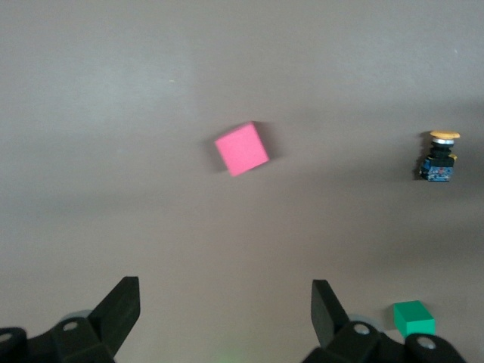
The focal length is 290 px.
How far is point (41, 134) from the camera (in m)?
0.489
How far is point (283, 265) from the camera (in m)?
0.547
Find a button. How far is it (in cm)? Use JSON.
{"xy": [439, 156], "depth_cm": 45.6}
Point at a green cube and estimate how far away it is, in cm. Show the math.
Pixel: (414, 317)
Endpoints: (393, 321), (432, 315)
Span in pixels = √((432 − 393)² + (321 − 315)²) = 39 px
Actual span ≈ 7.0 cm
Depth = focal length × actual span ÷ span in pixels = 290 × 7.0 ÷ 39 = 52.1 cm
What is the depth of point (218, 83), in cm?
45.8
